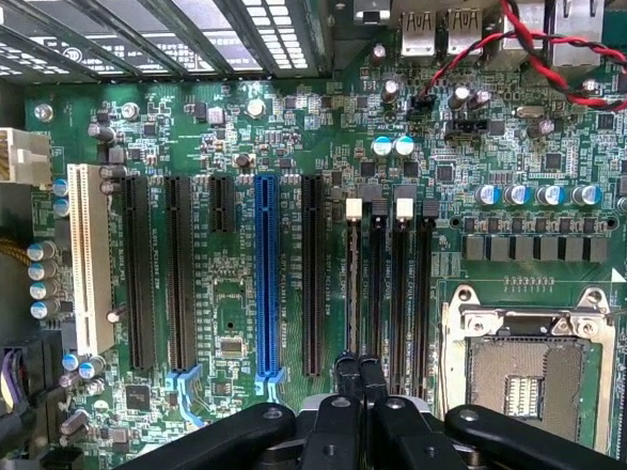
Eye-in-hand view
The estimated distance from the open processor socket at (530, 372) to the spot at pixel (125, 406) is 19.3 cm.
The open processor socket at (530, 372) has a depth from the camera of 18.4 cm.
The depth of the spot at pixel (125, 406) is 20.6 cm.
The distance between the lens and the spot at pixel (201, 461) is 8.2 cm.
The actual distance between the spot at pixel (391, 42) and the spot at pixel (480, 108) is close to 4.7 cm.
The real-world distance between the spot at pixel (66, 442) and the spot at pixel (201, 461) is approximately 15.9 cm.
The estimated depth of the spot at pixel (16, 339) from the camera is 19.5 cm.
